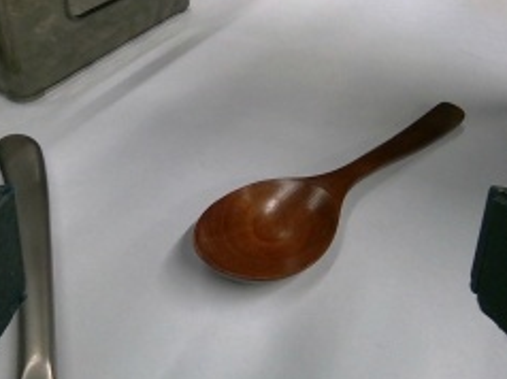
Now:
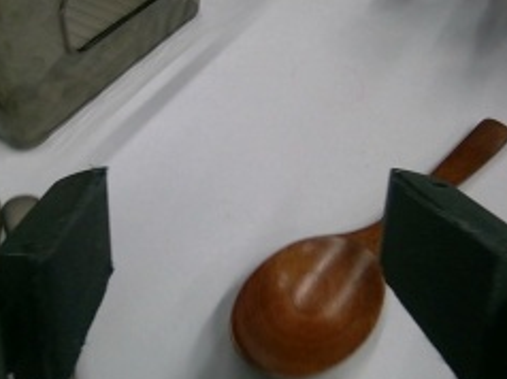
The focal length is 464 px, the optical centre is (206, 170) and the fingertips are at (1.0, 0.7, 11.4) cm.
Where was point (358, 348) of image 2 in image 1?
[311, 265]
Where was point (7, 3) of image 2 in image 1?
out of view
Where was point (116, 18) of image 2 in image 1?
out of view
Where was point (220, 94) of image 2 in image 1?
[202, 71]
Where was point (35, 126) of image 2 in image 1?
[32, 83]
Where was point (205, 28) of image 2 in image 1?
[193, 21]
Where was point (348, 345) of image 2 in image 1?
[300, 261]
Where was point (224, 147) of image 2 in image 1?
[203, 112]
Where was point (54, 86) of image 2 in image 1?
[52, 47]
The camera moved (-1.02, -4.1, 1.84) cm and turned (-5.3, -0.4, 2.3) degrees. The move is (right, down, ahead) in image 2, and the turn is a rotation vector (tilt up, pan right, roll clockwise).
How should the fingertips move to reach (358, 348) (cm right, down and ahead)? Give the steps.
Match in image 1: (311, 265)
Lens distortion: small
Without the rotation = (311, 265) rotated by (5.3, 0.4, -2.3) degrees = (316, 217)
Shift in y = 217 - 348 = -131 px
Pixels from centre = 217 - 170 = 47 px
Depth = (focal length * move down - pixels from centre * move ahead) / shift = (464 * (-4.1) - 47 * 1.84) / (-131) = (-1902.4 - 86.48) / (-131) = -1988.88 / (-131) = 15.2 cm
Right of the camera = (x - centre x) * depth / focal length = (358 - 206) * 15.2 / 464 = 5.0 cm
Down from the camera = (y - centre y) * depth / focal length = (348 - 170) * 15.2 / 464 = 5.8 cm
Offset = (right, down, depth) - fingertips = (5.0, 5.8, 15.2) - (1.0, 0.7, 11.4) = (4.0, 5.1, 3.8) cm
Between the fingers? no
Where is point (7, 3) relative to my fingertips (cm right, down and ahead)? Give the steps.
Match in image 1: out of view, so can't triangulate
Depth ~ 15.8 cm
Right of the camera = (x - centre x) * depth / focal length = (7 - 206) * 15.8 / 464 = -6.8 cm
Down from the camera = (y - centre y) * depth / focal length = (3 - 170) * 15.8 / 464 = -5.7 cm
Offset = (right, down, depth) - fingertips = (-6.8, -5.7, 15.8) - (1.0, 0.7, 11.4) = (-7.8, -6.4, 4.4) cm
Between the fingers? no
